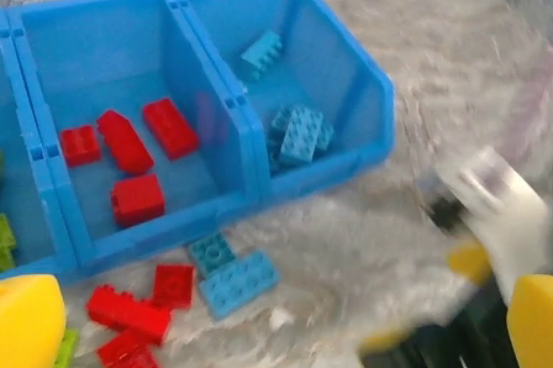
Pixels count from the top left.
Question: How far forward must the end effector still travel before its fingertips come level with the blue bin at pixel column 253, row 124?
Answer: 0.292 meters

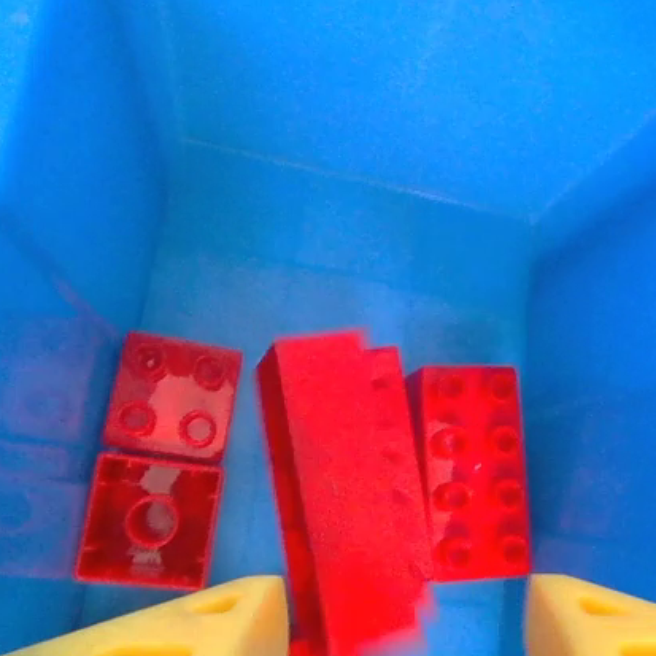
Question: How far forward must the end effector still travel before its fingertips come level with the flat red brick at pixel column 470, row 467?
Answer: 0.088 meters

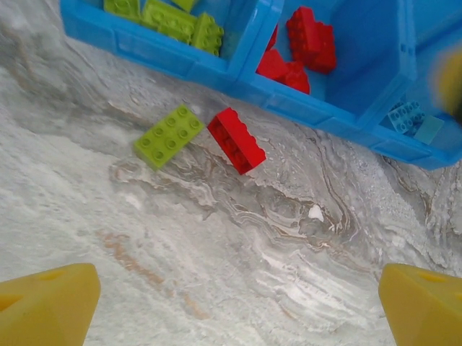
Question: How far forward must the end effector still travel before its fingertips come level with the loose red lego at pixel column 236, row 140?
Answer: 0.194 meters

